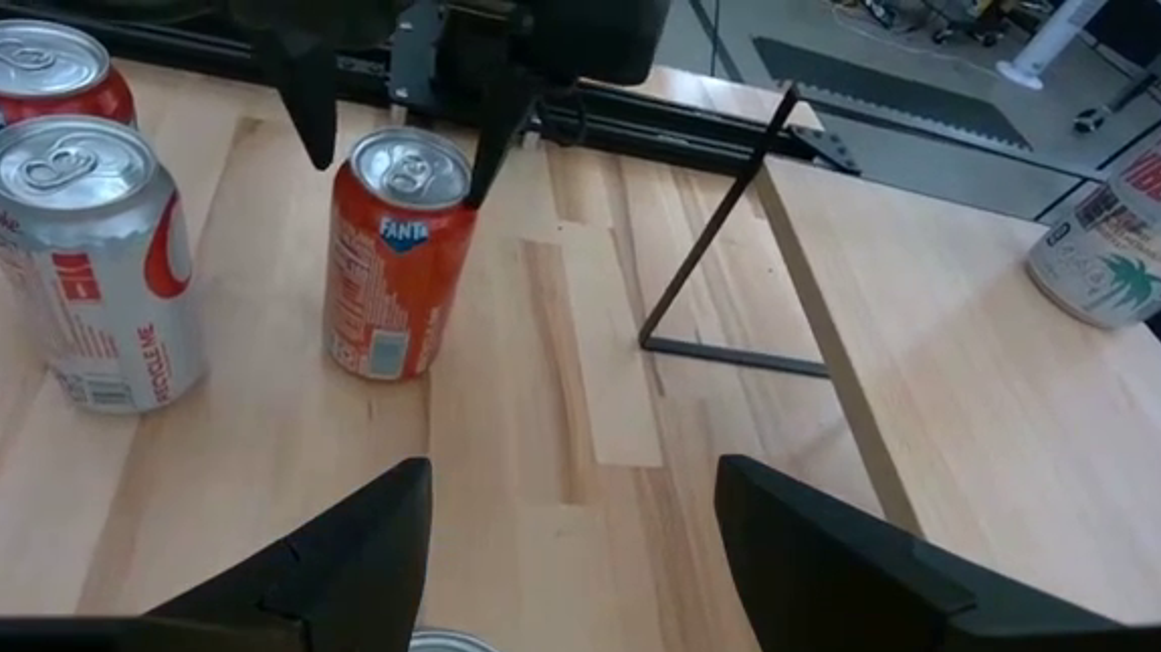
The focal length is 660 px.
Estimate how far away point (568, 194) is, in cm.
50.7
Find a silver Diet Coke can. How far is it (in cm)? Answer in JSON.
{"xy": [91, 263], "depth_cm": 23.1}
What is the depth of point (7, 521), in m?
0.266
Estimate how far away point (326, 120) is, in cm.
28.0
